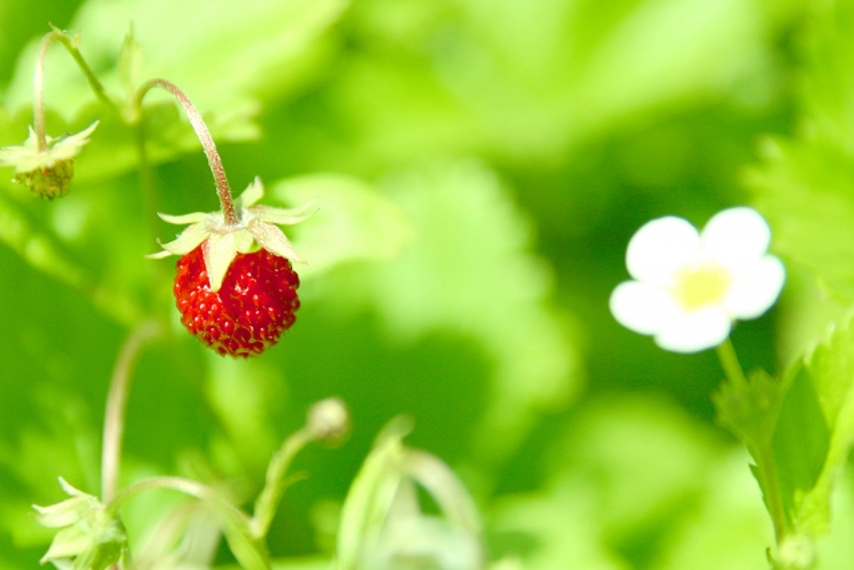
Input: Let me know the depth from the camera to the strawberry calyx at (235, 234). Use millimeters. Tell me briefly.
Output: Estimated at 133 mm.
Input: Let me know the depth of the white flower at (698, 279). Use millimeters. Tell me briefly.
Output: Estimated at 149 mm.
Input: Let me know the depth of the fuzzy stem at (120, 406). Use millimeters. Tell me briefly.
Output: Estimated at 146 mm.
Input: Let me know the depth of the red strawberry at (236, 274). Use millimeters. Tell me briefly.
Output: Estimated at 137 mm.
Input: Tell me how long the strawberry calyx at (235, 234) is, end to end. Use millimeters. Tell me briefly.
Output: Roughly 15 mm.
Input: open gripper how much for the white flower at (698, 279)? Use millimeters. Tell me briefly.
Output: 16 mm, roughly.
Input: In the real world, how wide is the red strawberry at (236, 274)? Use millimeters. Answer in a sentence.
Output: I'd say 13 mm.
